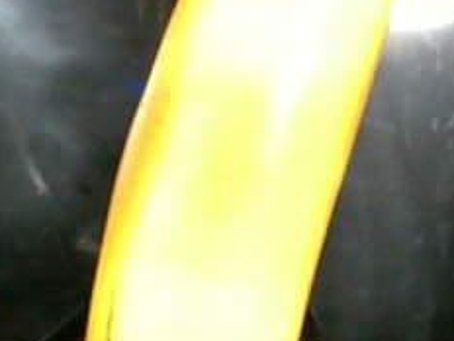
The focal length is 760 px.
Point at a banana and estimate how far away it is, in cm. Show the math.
Location: (239, 144)
Opposite edges: (124, 156), (333, 205)
Span in the image = sqrt((333 - 124)^2 + (205 - 156)^2) = 215 px
Real span ≈ 3.6 cm
Depth = focal length * real span / span in the image = 760 * 3.6 / 215 = 12.7 cm
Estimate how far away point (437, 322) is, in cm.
18.6
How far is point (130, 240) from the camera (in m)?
0.12
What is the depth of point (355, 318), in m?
0.18
